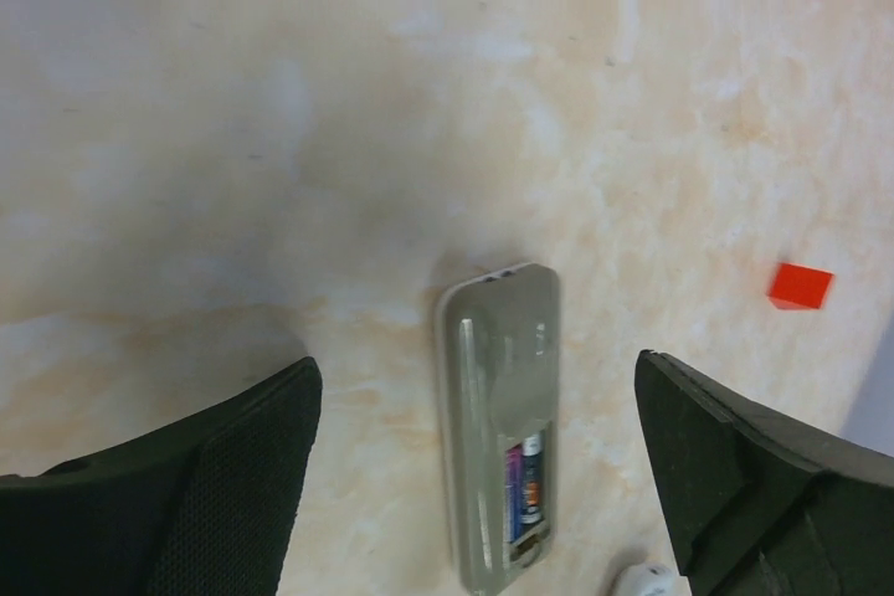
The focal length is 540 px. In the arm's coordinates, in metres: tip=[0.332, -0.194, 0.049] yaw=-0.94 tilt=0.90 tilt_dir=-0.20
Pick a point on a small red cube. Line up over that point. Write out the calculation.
Small red cube: at (800, 282)
Spot straight below the gripper: (412, 333)
Gap right in the picture ≈ 0.293 m
Gap up in the picture ≈ -0.034 m, ignoring height (the point only appears above the landing spot because of the viewpoint)
Picture right, in the arm's axes = (cos(yaw), sin(yaw)) = (cos(-0.94), sin(-0.94)) = (0.590, -0.808)
Picture up, in the arm's axes = (-sin(yaw), cos(yaw)) = (0.808, 0.590)
Move = gap right · picture right + gap up · picture up = 0.293 · (0.590, -0.808) + (-0.034) · (0.808, 0.590) = (0.145, -0.257) m
Target = tip + move = (0.332, -0.194) + (0.145, -0.257) = (0.477, -0.451) m
Distance to move = √(0.145² + (-0.257)²) = 0.295 m
Lined up before moving (within 0.02 m)? 0.295 ≥ 0.02, so no
